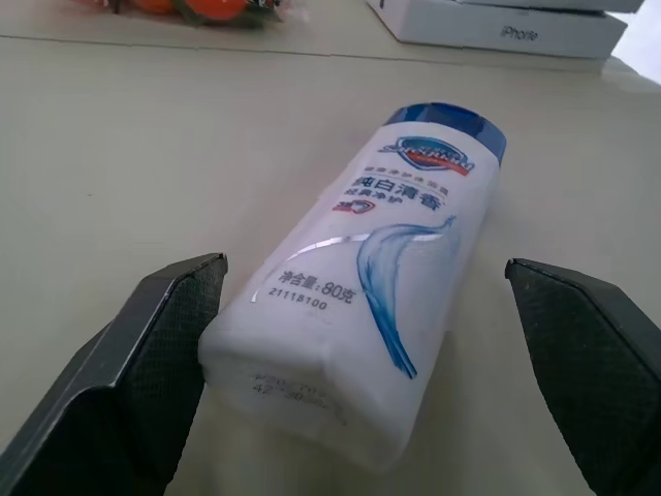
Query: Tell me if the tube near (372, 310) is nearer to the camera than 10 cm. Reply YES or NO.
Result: YES
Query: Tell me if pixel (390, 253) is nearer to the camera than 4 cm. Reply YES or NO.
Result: NO
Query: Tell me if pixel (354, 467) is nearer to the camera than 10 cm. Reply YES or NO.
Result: YES
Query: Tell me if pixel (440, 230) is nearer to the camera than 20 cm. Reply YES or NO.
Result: YES
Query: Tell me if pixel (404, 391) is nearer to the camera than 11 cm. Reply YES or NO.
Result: YES
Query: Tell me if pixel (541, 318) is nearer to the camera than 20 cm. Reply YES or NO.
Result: YES
